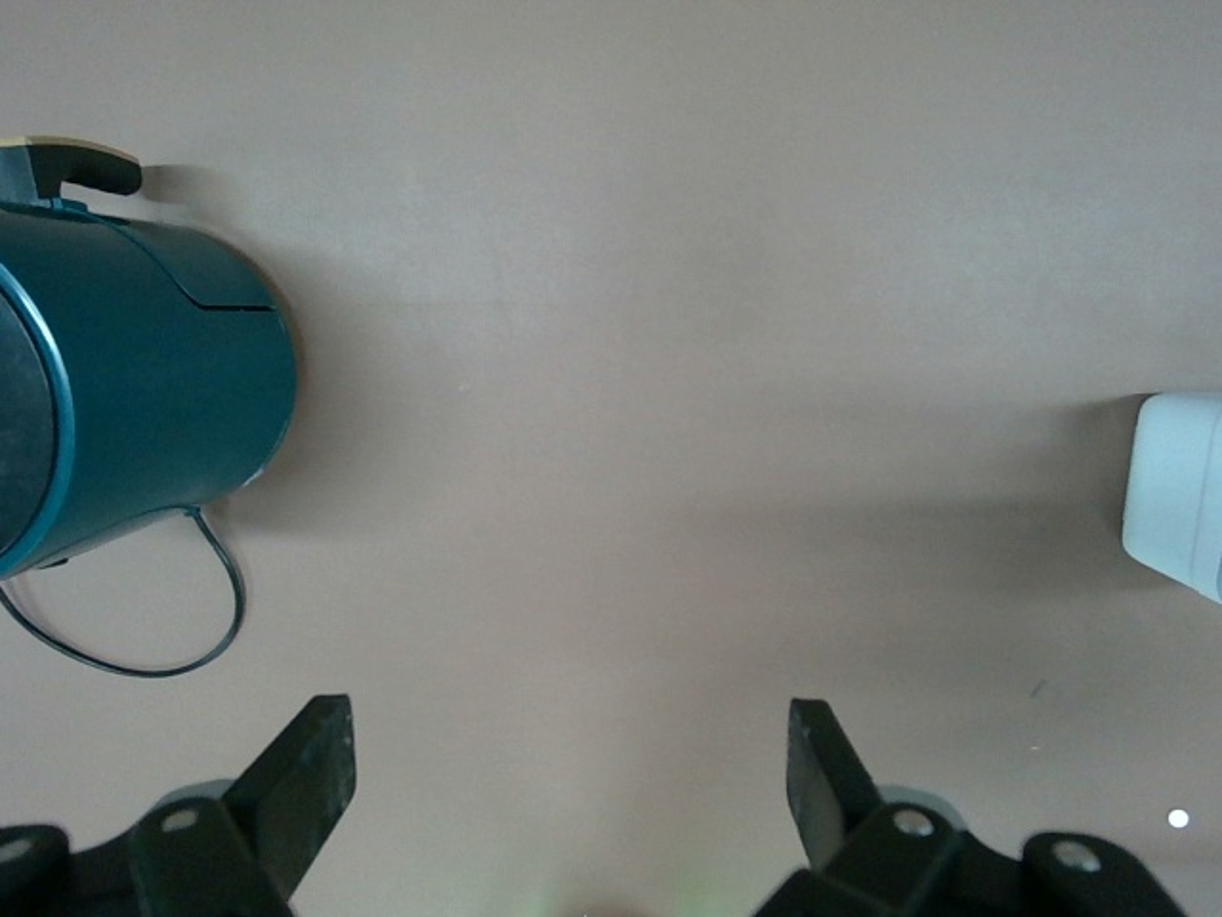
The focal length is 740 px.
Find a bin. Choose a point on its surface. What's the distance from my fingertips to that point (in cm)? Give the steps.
Where the fingertips would meet: at (570, 746), depth ≈ 16.4 cm
Bin: at (1177, 490), depth ≈ 54.5 cm
Ahead = object depth − fingertip depth = 54.5 − 16.4 = 38.1 cm
Right of the fingertips ≈ 42.7 cm
Down from the fingertips ≈ -4.5 cm
Distance = √(ahead² + right² + down²) = √(38.1² + 42.7² + (-4.5)²) = 57.4 cm
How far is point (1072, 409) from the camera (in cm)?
60.8
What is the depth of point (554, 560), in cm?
64.7
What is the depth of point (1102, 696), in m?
0.656
